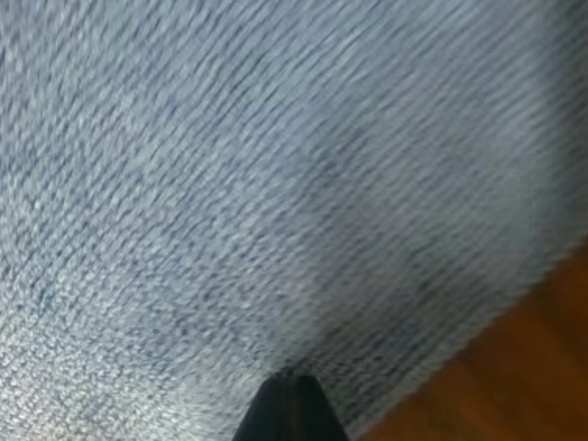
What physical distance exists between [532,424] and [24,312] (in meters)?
0.099

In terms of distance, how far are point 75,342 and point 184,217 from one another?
1.25 inches

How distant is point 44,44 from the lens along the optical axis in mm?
82

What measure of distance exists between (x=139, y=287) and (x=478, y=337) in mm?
63

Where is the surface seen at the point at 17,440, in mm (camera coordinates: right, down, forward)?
(-54, 43, 96)

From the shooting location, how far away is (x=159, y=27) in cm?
8.2

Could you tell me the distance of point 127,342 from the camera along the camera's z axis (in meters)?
0.093

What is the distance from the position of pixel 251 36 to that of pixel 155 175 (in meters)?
0.028

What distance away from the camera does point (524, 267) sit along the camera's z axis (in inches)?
3.63

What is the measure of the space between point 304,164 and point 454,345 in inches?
1.73

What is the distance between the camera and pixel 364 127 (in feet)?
0.284

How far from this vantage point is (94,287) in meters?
0.090

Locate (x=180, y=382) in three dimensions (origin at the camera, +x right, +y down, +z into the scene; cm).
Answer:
(-2.2, 3.1, 9.5)

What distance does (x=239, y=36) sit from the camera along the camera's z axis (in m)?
0.083

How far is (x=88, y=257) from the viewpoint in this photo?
0.089 meters

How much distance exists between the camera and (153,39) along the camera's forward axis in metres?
0.082

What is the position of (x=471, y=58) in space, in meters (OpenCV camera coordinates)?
(0.029, -0.027, 0.085)
